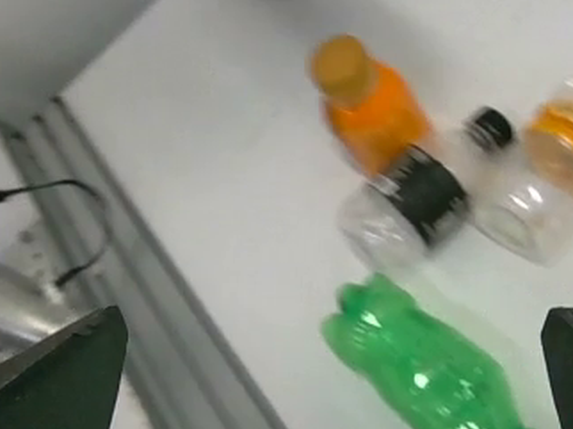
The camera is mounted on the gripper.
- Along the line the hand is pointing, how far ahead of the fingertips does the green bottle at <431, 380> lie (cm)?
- 11.1 centimetres
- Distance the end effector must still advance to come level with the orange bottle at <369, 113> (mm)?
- 273 millimetres
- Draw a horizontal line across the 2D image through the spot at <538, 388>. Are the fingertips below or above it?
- above
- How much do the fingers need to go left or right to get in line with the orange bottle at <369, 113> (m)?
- right 0.022 metres
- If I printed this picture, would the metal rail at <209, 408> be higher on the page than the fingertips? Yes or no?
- no
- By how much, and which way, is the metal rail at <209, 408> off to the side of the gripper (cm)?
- left 9.3 centimetres
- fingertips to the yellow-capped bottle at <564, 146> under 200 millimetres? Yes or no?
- no
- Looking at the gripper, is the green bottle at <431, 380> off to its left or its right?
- right
